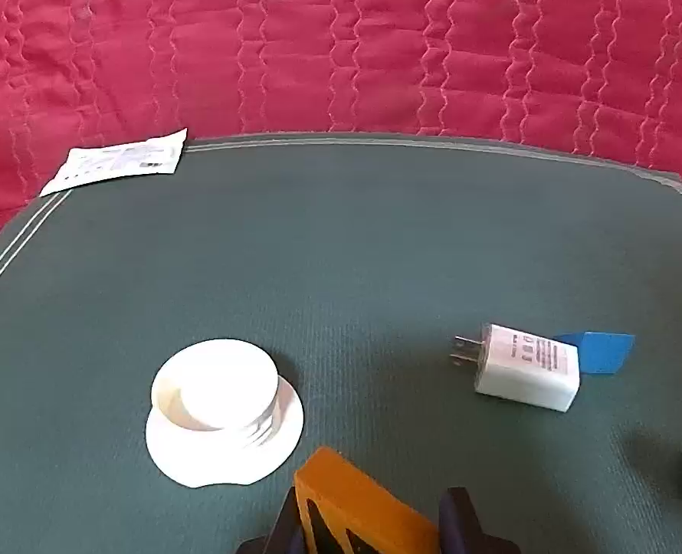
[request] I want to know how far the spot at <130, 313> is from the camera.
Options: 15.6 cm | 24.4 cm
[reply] 24.4 cm
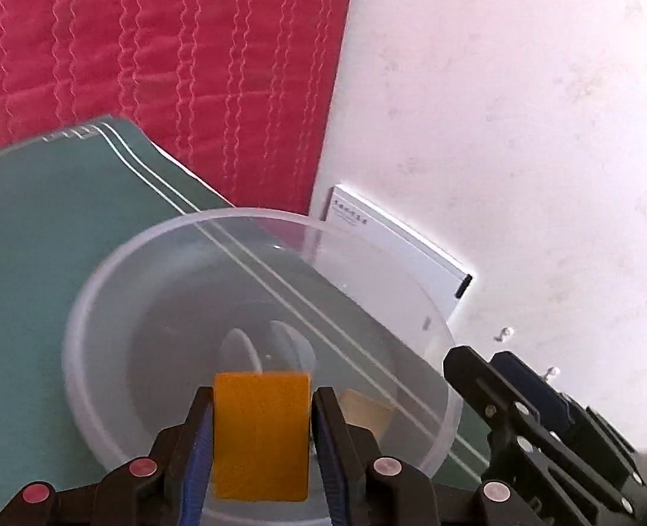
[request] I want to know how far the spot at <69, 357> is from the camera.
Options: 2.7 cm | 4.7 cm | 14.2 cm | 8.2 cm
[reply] 14.2 cm
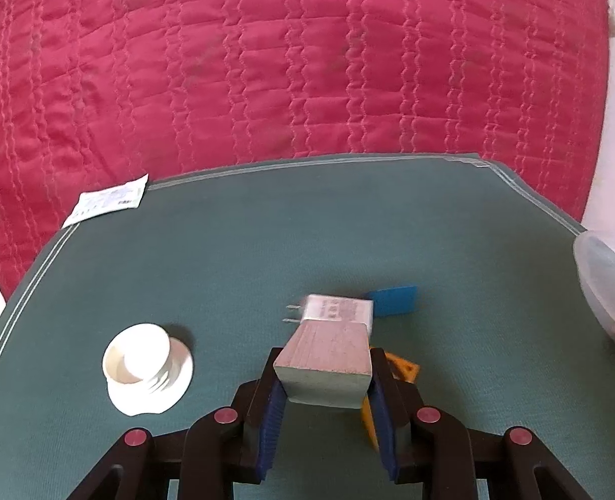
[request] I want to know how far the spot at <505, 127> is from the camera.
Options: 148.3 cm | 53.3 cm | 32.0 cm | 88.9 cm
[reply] 53.3 cm
